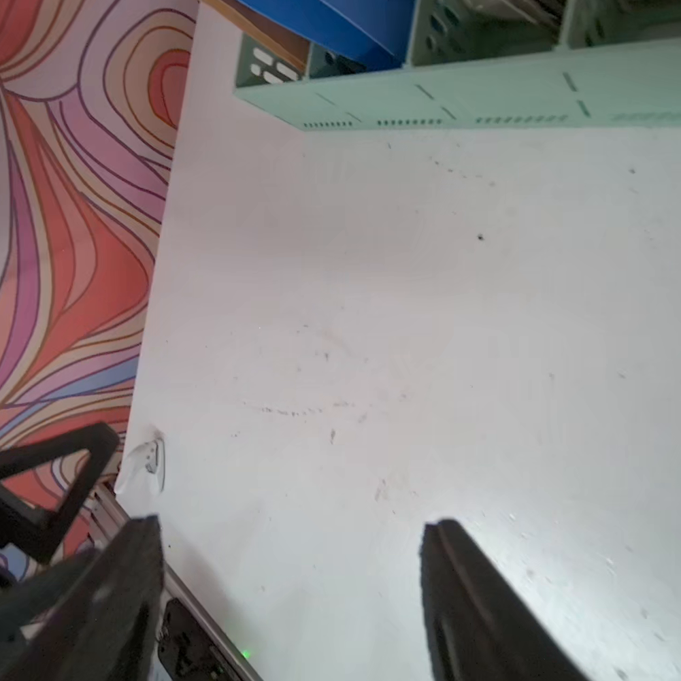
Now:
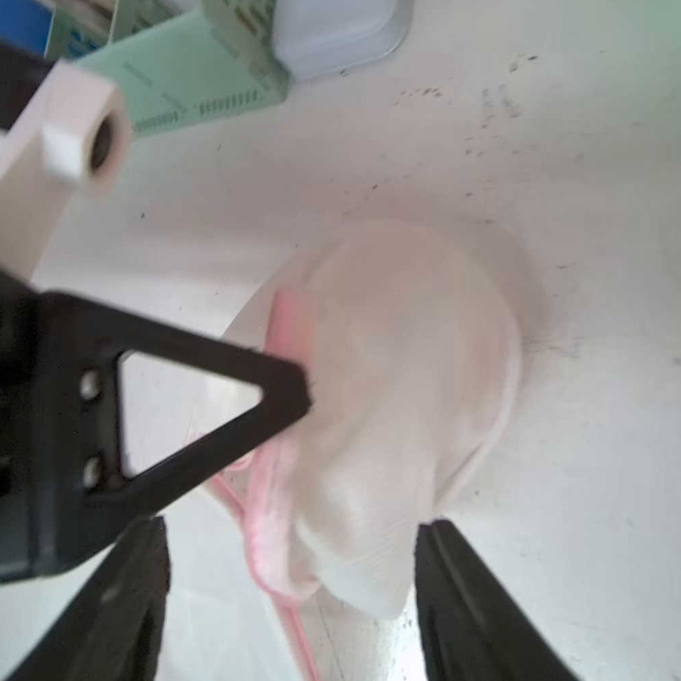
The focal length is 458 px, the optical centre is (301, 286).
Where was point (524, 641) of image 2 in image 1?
on the gripper
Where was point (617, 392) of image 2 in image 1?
out of view
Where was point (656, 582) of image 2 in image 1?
out of view
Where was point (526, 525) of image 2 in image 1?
out of view
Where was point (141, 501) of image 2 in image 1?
moved
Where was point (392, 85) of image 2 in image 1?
out of view
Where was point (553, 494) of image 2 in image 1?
out of view
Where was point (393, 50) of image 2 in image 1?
out of view
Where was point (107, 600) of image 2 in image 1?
on the gripper
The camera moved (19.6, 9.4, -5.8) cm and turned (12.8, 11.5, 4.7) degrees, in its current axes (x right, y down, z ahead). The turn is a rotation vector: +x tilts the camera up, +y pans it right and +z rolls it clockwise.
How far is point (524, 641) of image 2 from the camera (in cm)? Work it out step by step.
In image 1: it moves with the camera, so can't triangulate
Estimated depth ~ 6.3 cm
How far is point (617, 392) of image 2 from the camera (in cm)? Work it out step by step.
In image 1: out of view, so can't triangulate
Estimated depth ~ 20.0 cm
